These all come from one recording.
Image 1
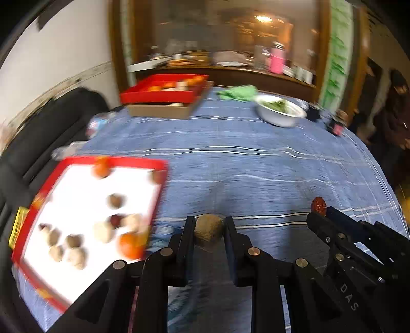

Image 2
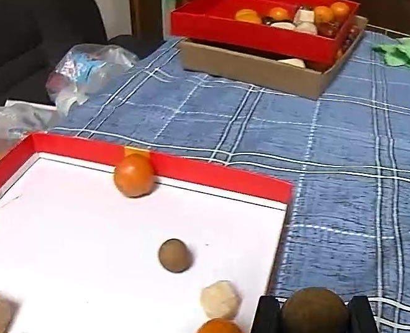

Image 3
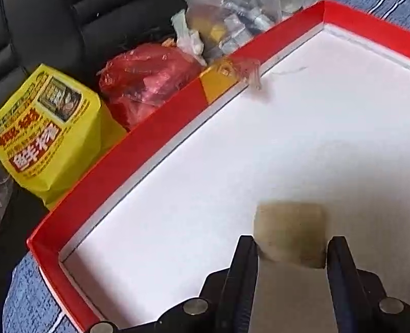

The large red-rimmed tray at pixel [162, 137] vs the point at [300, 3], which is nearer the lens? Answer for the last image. the large red-rimmed tray at pixel [162, 137]
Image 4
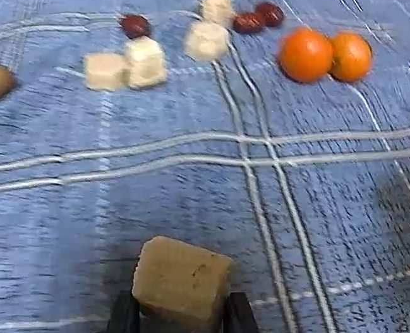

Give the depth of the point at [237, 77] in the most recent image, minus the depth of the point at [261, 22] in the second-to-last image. -41.0 centimetres
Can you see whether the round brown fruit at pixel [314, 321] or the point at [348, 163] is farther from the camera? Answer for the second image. the point at [348, 163]
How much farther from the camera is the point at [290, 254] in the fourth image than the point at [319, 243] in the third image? 5.8 centimetres
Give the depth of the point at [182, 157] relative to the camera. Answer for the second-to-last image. 17.8 centimetres
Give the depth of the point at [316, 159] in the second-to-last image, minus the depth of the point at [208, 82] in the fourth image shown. -7.4 centimetres
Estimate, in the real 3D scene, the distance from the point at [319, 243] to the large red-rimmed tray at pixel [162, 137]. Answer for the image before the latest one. 10.3 centimetres
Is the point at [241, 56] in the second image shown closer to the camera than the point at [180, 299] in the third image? no
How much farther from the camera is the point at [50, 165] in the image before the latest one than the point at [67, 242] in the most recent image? 38.5 centimetres
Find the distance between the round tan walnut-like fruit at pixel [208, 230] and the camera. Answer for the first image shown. 10.3 centimetres
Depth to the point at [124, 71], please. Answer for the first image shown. 99.7 centimetres
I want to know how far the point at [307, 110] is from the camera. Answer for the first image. 43.5 centimetres
